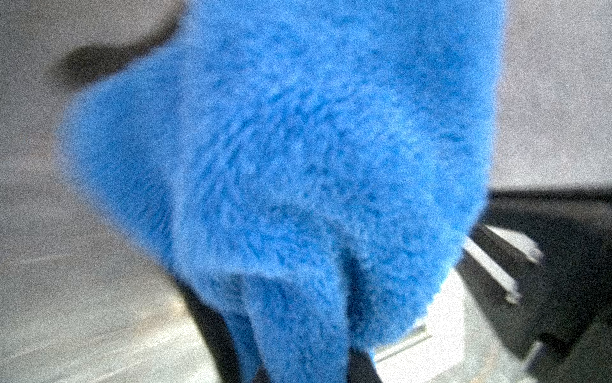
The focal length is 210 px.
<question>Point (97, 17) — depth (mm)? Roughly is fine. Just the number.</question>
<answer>87</answer>
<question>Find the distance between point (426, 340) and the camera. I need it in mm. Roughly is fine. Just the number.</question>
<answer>164</answer>
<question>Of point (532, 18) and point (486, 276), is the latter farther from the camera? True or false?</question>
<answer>false</answer>
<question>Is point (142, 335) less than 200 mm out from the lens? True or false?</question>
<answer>true</answer>
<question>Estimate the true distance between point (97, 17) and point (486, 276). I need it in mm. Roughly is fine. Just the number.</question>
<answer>197</answer>
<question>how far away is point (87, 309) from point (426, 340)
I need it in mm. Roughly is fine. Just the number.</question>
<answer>211</answer>
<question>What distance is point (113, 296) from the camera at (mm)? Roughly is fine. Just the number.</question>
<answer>100</answer>
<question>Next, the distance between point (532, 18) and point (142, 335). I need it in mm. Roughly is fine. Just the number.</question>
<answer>342</answer>
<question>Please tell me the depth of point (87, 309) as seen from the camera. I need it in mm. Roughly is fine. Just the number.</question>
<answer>97</answer>
